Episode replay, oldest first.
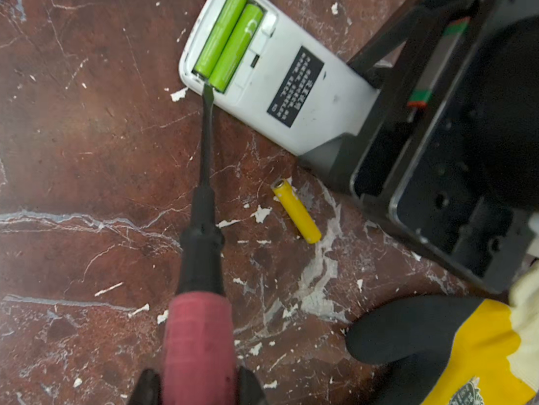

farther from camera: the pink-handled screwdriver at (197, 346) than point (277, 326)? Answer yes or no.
No
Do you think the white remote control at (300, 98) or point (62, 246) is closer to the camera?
point (62, 246)
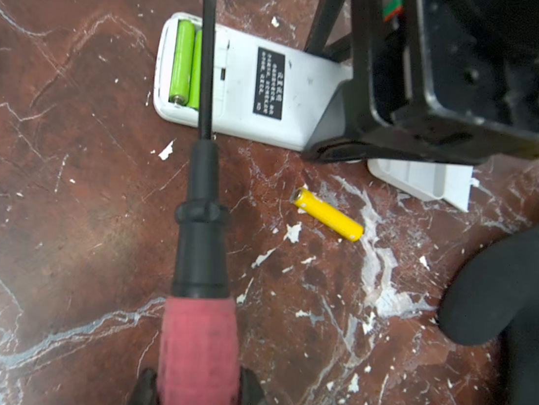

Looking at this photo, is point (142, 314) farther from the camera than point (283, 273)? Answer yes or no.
No
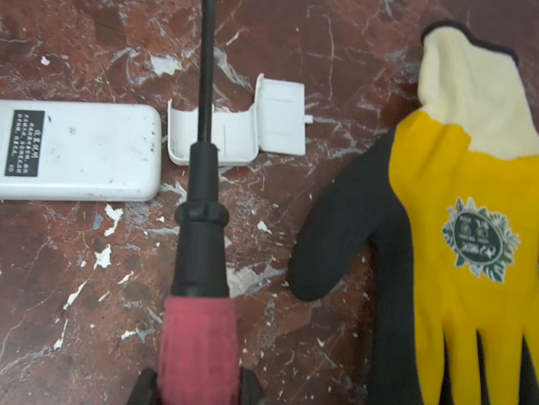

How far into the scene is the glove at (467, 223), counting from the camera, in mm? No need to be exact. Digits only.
213
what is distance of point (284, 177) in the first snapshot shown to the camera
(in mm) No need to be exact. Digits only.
215
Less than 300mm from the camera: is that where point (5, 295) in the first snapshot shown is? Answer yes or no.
Yes
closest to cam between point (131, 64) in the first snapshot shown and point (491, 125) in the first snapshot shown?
point (491, 125) in the first snapshot shown
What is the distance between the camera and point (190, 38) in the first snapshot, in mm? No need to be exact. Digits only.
164
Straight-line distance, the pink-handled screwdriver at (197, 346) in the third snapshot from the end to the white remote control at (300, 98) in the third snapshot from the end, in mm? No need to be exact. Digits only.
144
